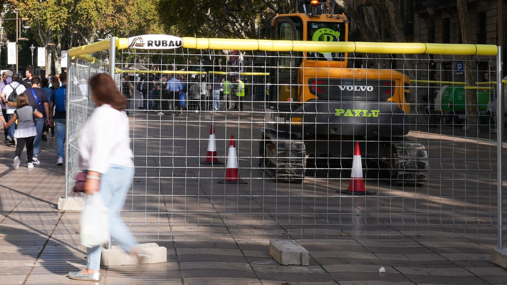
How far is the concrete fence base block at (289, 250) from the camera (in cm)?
699.6
